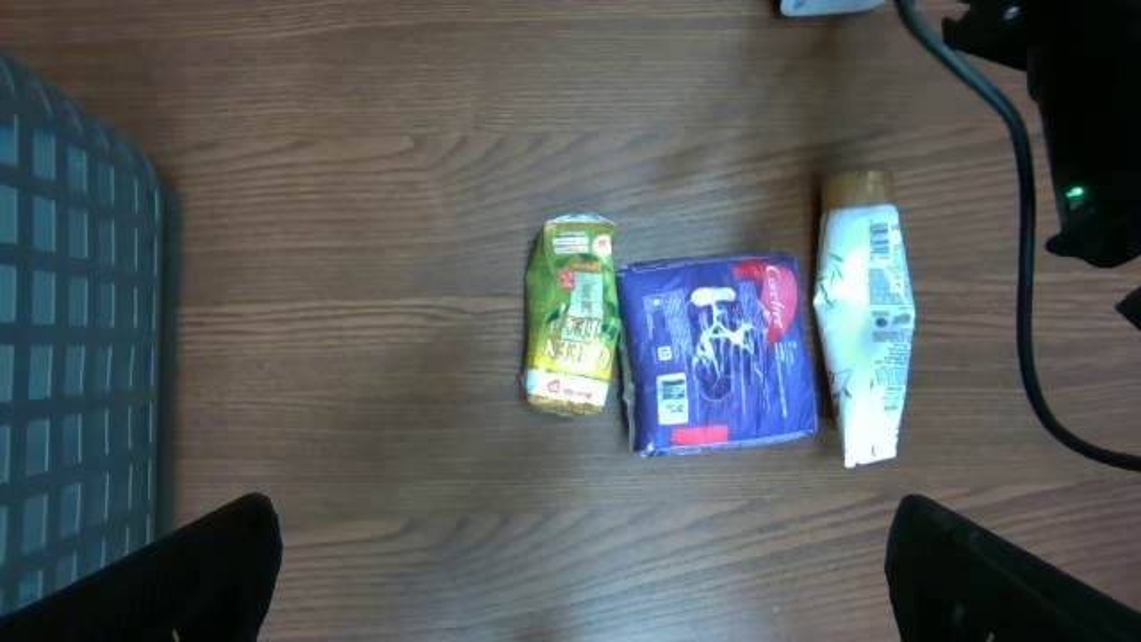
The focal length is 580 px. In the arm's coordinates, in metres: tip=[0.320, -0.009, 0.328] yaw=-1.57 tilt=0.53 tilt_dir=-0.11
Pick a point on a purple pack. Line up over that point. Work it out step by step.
Purple pack: at (719, 393)
Spot straight below the gripper: (543, 404)
Error right in the image ~ 0.113 m
Error up in the image ~ 0.009 m
Image right, in the arm's axes = (cos(yaw), sin(yaw)) = (cos(-1.57), sin(-1.57)) = (0.001, -1.000)
Image up, in the arm's axes = (-sin(yaw), cos(yaw)) = (1.000, 0.001)
Move = error right * image right + error up * image up = 0.113 * (0.001, -1.000) + 0.009 * (1.000, 0.001) = (0.009, -0.113) m
Target = tip + move = (0.320, -0.009) + (0.009, -0.113) = (0.329, -0.122) m
Distance to move = sqrt(0.009**2 + (-0.113)**2) = 0.113 m
Already lined up (within 0.02 m)? 0.113 >= 0.02, so no
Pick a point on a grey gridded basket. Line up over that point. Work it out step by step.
Grey gridded basket: at (90, 220)
Spot straight below the gripper: (543, 404)
Error right in the image ~ -0.250 m
Error up in the image ~ 0.104 m
Image right, in the arm's axes = (cos(yaw), sin(yaw)) = (cos(-1.57), sin(-1.57)) = (0.001, -1.000)
Image up, in the arm's axes = (-sin(yaw), cos(yaw)) = (1.000, 0.001)
Move = error right * image right + error up * image up = -0.250 * (0.001, -1.000) + 0.104 * (1.000, 0.001) = (0.104, 0.250) m
Target = tip + move = (0.320, -0.009) + (0.104, 0.250) = (0.424, 0.241) m
Distance to move = sqrt(0.104**2 + 0.250**2) = 0.271 m
Already lined up (within 0.02 m)? 0.271 >= 0.02, so no
